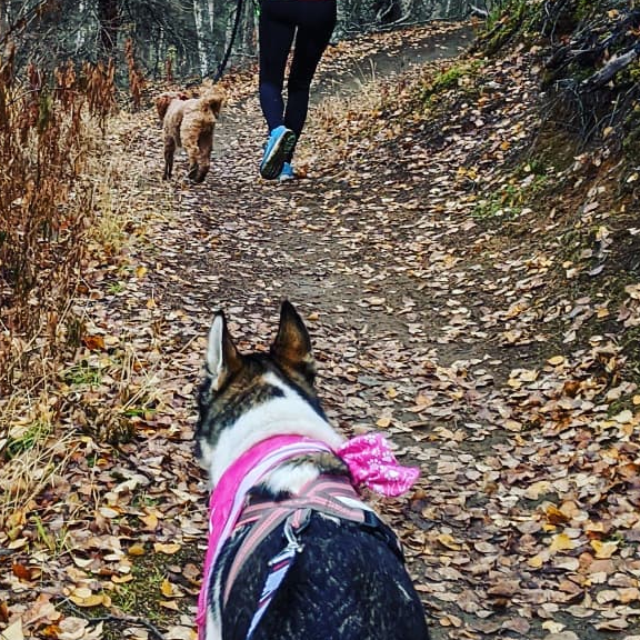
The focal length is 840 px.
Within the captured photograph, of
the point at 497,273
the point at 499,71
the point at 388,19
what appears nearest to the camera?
the point at 497,273

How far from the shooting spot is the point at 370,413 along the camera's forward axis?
236 inches

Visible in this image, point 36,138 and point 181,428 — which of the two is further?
point 36,138

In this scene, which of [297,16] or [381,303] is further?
[297,16]

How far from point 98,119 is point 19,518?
620 centimetres

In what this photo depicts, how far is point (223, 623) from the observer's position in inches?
94.5

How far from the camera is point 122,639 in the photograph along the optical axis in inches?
141

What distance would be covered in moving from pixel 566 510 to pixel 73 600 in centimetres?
275

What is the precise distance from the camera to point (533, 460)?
535 cm

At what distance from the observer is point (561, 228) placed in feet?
25.3

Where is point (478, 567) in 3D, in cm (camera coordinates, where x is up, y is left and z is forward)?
(-133, -84, 450)

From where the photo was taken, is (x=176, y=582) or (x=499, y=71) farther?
(x=499, y=71)

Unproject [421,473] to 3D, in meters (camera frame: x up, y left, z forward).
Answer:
(-0.99, -0.64, 5.38)

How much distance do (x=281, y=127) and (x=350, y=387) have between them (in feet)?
15.0

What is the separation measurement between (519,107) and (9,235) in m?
6.48

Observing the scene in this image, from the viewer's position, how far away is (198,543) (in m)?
4.37

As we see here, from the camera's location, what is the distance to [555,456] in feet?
17.5

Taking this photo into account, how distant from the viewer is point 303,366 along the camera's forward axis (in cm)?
351

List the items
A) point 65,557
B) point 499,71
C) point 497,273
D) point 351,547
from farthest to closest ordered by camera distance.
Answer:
point 499,71, point 497,273, point 65,557, point 351,547

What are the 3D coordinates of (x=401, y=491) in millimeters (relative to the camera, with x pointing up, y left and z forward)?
(-580, -272, 2826)

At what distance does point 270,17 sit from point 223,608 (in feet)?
26.7

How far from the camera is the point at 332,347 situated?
6986mm

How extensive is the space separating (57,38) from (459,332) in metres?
5.39
